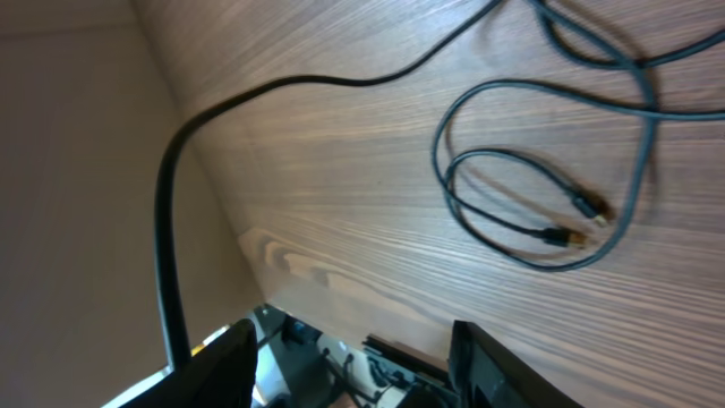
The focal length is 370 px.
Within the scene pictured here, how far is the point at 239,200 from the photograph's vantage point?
2.477 feet

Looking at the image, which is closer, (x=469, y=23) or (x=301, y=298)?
(x=469, y=23)

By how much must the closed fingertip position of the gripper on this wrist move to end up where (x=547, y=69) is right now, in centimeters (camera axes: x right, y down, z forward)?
(13.7, -13.1, 16.8)

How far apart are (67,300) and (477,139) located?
0.755 metres

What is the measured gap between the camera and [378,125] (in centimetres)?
39.9

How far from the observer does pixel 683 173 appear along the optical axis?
0.774 feet

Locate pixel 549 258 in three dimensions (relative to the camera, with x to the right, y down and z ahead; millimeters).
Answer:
(172, 50, 330)

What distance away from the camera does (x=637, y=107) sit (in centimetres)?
23.7

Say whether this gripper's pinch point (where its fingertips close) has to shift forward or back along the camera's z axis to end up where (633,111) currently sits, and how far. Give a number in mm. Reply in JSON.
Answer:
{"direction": "forward", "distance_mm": 142}

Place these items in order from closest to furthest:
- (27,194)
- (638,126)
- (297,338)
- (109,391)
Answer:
(638,126), (27,194), (109,391), (297,338)

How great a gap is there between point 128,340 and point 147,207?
10.68 inches

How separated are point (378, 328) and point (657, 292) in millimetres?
400

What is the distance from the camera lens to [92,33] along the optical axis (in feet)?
2.153

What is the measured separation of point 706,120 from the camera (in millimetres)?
217

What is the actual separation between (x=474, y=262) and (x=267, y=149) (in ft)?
1.186

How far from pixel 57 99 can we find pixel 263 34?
1.429 feet

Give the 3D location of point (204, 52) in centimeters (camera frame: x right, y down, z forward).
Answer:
(-24.8, -24.2, 58.7)

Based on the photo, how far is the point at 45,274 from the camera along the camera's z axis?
2.091 ft

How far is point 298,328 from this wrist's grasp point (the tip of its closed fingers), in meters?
2.345

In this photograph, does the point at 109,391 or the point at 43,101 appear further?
the point at 109,391

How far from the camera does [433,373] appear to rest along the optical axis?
1.735 ft

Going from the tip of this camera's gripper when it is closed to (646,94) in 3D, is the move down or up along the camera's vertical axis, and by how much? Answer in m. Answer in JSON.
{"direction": "up", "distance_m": 0.103}

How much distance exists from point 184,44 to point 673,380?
765mm

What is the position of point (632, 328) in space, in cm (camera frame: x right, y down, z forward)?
(23.1, 10.5, 30.6)

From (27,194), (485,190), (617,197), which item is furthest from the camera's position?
(27,194)

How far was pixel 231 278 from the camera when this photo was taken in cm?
87.8
